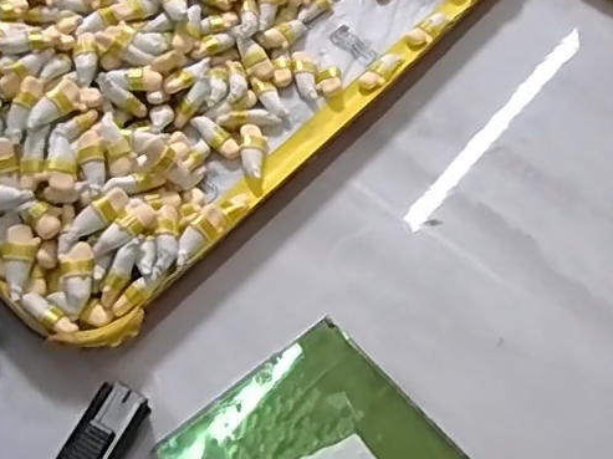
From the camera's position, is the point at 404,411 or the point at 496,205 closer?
the point at 404,411

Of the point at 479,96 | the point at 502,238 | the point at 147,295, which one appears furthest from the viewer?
the point at 479,96

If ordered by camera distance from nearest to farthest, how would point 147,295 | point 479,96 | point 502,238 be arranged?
point 147,295
point 502,238
point 479,96

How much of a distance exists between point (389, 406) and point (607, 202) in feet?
0.36

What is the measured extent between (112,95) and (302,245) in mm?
81

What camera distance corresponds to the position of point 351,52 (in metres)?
0.27

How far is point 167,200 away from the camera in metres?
0.22

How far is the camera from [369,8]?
0.28 m

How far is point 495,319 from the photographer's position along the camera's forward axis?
0.762 ft

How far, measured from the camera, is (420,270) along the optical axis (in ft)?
0.77

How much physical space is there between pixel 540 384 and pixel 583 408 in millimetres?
14

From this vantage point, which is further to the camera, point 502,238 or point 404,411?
point 502,238

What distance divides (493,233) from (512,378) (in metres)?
0.05

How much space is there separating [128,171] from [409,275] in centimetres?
9.6

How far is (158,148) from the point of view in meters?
0.22

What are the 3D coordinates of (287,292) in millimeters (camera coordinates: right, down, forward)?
(-6, 19, 225)

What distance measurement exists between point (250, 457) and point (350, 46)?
0.15 metres

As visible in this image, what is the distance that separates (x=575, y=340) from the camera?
0.23 metres

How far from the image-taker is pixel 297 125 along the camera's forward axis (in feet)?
0.83

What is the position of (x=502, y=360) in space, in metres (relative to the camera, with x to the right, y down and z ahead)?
(0.060, 0.039, 0.226)

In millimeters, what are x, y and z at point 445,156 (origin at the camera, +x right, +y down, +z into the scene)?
(50, -27, 256)

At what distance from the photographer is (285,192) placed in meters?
0.24
